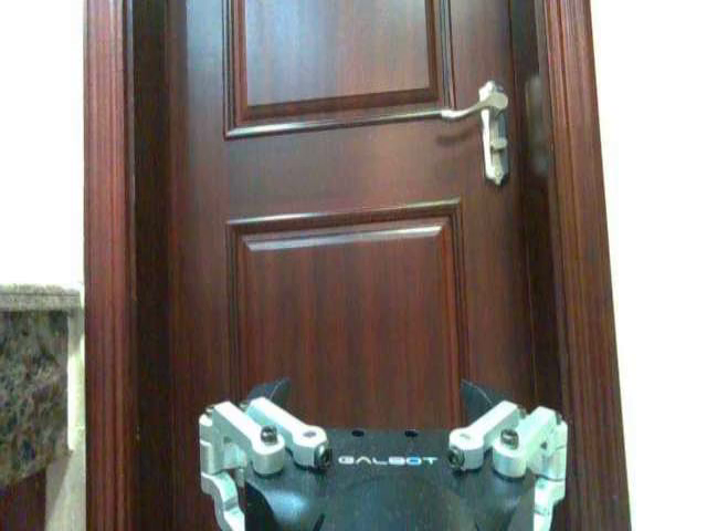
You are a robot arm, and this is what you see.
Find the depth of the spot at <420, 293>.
64.4cm
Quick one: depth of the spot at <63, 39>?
60.0cm
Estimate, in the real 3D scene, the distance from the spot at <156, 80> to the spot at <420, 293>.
56.4cm
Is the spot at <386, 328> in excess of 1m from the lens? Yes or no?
no
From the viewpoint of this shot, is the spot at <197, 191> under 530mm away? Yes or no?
no
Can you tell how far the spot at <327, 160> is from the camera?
66.5cm
